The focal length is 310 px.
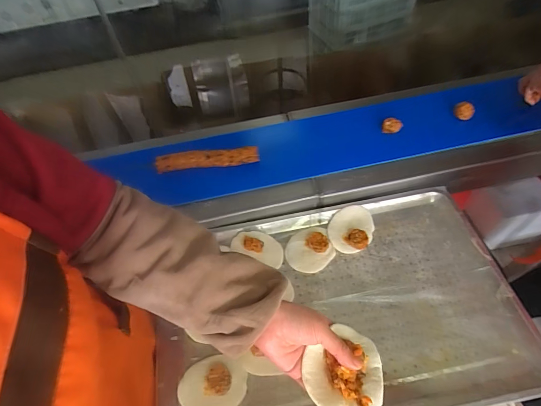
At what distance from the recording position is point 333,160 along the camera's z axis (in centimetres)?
75.2

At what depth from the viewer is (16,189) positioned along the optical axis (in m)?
0.222

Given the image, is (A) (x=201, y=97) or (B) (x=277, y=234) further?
(A) (x=201, y=97)

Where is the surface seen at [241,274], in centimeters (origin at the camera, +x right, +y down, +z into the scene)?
(-3.1, 7.6, 33.5)

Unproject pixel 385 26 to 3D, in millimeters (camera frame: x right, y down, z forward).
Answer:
(656, -1012, 1787)

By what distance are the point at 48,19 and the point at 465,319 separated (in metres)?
2.252

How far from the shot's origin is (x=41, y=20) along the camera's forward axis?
1.696 metres

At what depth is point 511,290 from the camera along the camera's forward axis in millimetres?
545

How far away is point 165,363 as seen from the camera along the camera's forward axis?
0.532m

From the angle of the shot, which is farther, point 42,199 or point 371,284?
point 371,284

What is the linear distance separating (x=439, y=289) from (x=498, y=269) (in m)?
0.114

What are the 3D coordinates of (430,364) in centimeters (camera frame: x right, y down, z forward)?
(25.9, 26.2, 50.6)

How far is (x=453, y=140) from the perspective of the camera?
70.3 centimetres

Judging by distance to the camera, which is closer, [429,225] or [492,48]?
[429,225]

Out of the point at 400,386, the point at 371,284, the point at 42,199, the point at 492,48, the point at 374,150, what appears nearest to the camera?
the point at 42,199

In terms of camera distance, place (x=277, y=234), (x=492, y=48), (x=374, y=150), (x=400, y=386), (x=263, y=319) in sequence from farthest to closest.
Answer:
(x=492, y=48) > (x=374, y=150) > (x=277, y=234) > (x=400, y=386) > (x=263, y=319)

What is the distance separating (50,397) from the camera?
20.6 cm

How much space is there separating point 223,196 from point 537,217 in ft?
3.819

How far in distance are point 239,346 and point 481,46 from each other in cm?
182.2

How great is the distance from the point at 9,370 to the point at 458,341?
591mm

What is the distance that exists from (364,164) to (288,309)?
0.445 meters

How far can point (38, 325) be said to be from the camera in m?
0.208

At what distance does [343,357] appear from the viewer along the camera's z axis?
0.327 m
